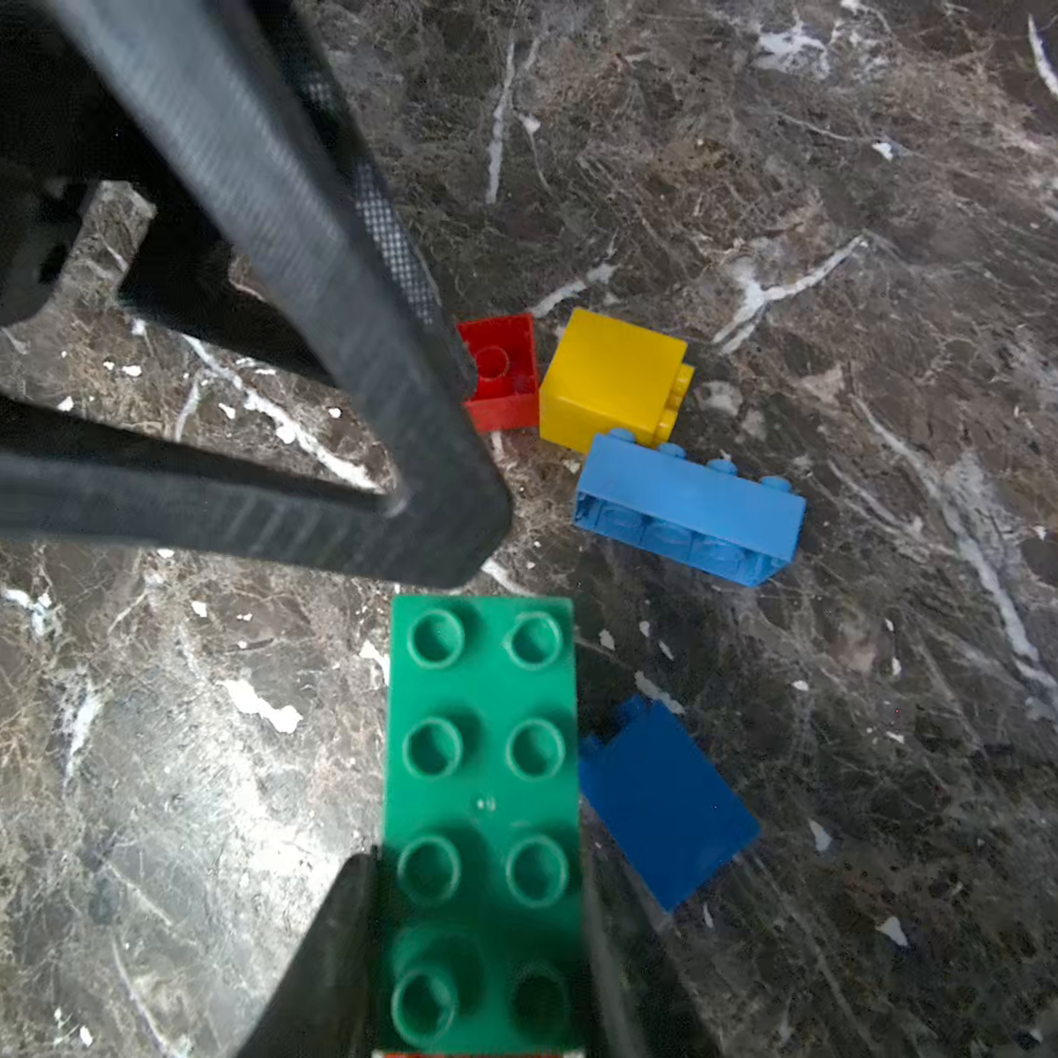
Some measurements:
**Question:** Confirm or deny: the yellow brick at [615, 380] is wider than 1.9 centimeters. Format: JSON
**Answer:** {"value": true}

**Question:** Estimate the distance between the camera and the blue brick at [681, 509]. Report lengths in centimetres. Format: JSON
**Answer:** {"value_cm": 17.5}

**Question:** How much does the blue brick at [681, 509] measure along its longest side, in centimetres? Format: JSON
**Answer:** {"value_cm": 6.4}

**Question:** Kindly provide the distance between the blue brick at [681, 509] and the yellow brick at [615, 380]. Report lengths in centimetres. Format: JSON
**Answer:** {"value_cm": 4.4}

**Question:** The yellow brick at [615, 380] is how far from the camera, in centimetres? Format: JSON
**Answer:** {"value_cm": 18.8}

